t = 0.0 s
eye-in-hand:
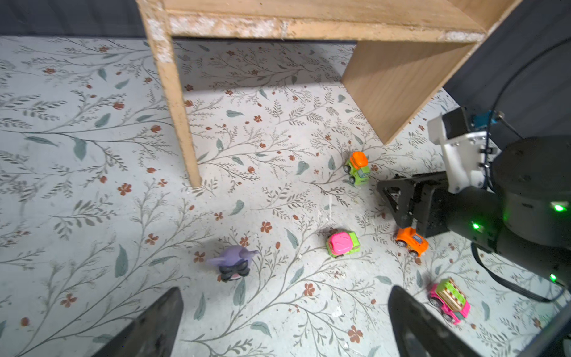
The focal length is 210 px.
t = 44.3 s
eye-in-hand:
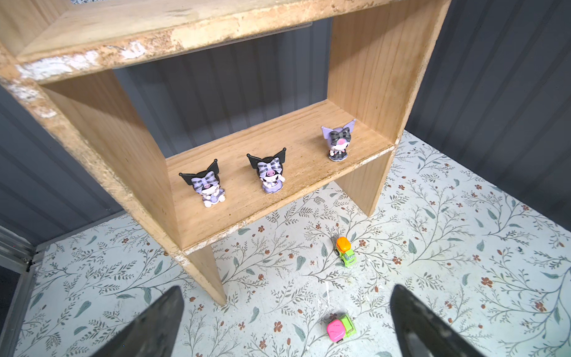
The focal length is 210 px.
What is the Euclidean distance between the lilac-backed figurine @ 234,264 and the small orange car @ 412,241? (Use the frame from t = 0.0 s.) 270 mm.
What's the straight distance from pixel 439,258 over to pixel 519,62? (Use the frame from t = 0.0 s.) 538 mm.
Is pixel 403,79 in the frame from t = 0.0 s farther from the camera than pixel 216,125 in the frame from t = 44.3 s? No.
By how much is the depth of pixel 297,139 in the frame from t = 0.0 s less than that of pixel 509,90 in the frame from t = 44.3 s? 102 mm.
